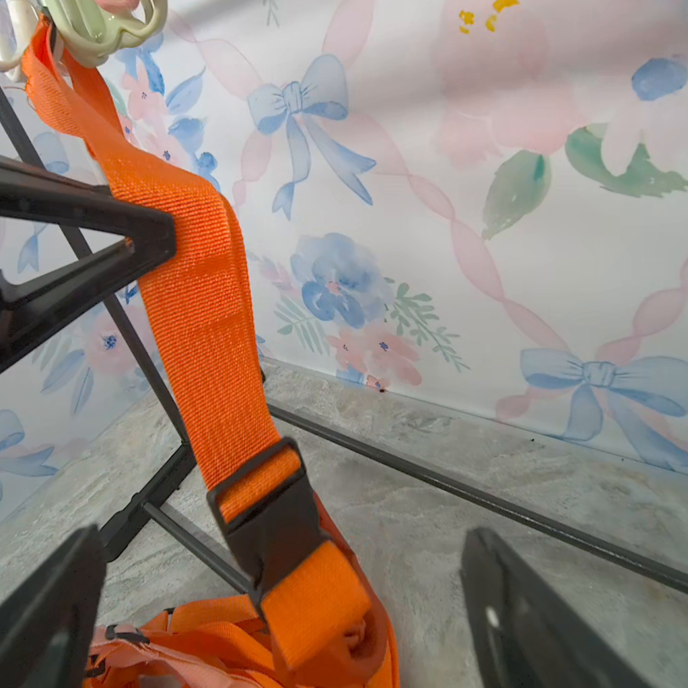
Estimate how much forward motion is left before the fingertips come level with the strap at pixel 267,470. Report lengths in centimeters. Approx. 9.0 centimeters.
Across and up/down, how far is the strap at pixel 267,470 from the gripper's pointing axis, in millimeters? 12 millimeters to the left and 72 millimeters down.
